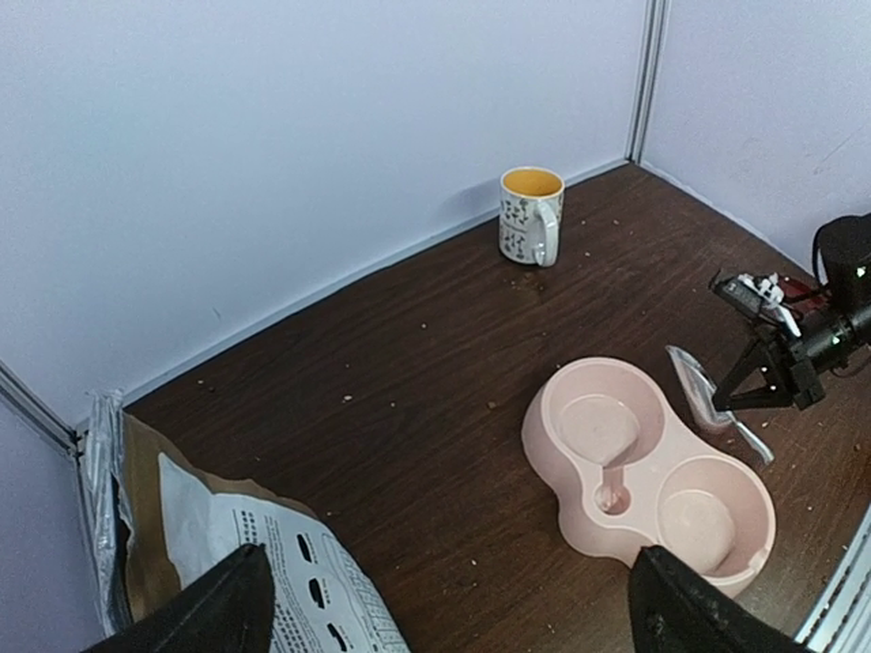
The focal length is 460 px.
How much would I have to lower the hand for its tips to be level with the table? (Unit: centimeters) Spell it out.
thirty-three centimetres

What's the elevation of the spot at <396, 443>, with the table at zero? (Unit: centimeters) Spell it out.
zero centimetres

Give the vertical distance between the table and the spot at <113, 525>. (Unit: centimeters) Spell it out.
thirty-two centimetres

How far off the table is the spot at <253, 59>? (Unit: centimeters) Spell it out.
thirty-four centimetres

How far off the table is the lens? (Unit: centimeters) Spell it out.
forty-four centimetres

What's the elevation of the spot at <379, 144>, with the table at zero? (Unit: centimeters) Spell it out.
eighteen centimetres

